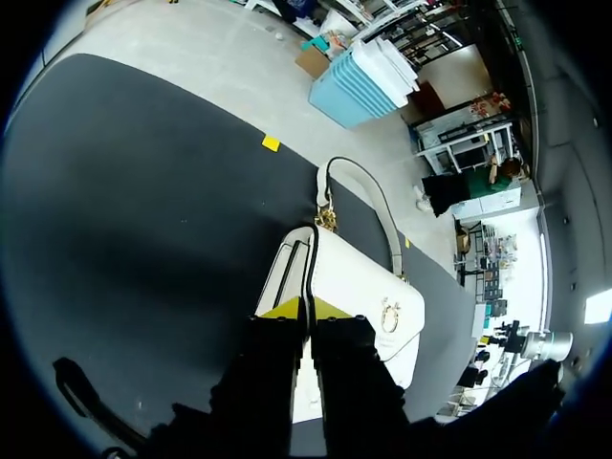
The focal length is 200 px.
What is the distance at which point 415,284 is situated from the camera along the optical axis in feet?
1.059

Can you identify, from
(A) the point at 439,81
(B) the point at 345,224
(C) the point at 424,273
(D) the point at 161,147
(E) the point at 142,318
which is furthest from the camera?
(A) the point at 439,81

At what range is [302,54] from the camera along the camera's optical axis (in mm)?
1295

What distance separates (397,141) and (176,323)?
9.910ft

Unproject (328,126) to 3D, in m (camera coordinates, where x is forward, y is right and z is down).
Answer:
(1.490, 0.182, -0.815)

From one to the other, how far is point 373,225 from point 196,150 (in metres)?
0.220

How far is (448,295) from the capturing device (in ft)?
1.618

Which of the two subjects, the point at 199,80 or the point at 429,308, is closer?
the point at 429,308

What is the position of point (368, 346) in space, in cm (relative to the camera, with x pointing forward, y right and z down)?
(7.0, 2.6, 4.9)

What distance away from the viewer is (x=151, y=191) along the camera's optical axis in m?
0.108

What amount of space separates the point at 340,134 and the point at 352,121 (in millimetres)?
152

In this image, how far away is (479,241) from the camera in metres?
4.057

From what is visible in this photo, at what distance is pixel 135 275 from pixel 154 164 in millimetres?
78

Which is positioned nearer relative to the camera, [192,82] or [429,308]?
[429,308]

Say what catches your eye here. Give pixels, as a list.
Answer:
- bag (368,296)

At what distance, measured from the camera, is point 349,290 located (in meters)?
0.135

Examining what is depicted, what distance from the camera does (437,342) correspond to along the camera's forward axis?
1.329 feet

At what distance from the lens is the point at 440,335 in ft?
1.389
